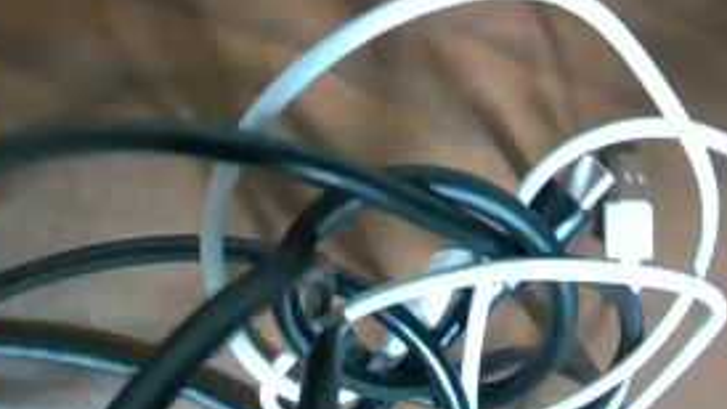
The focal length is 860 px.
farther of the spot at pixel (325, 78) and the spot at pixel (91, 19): the spot at pixel (325, 78)
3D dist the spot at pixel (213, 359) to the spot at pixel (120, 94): 6 centimeters
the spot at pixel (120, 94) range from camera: 16 centimeters
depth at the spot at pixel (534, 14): 21 centimeters
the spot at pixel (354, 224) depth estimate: 19 centimeters
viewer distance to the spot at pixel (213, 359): 17 centimeters
